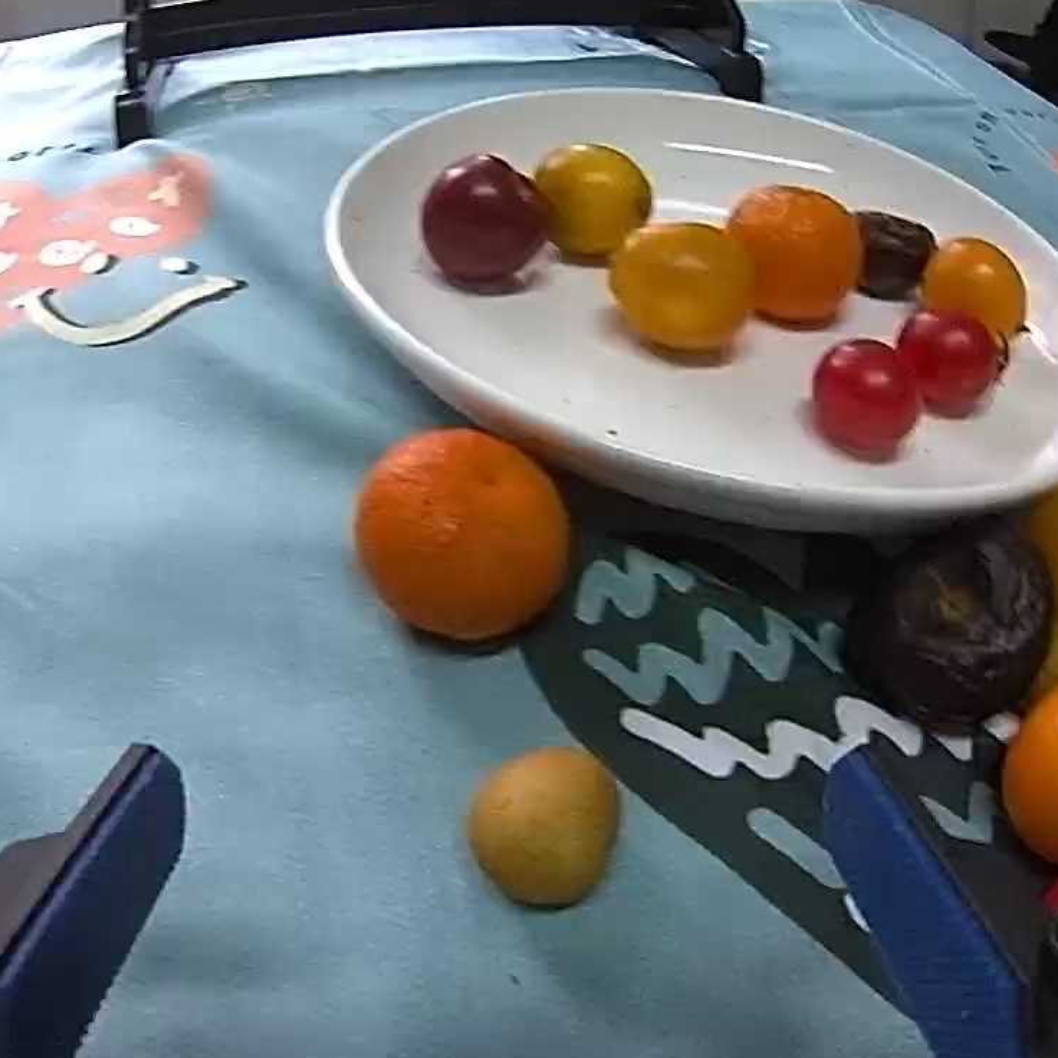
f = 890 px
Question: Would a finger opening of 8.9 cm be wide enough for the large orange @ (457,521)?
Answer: Yes

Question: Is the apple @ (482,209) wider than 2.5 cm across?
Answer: Yes

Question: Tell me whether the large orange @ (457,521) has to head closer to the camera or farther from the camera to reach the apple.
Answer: farther

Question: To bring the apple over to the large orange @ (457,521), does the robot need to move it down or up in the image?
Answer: down

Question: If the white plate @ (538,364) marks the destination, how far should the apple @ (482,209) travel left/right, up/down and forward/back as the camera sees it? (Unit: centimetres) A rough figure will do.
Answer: 2 right, 5 down and 1 back

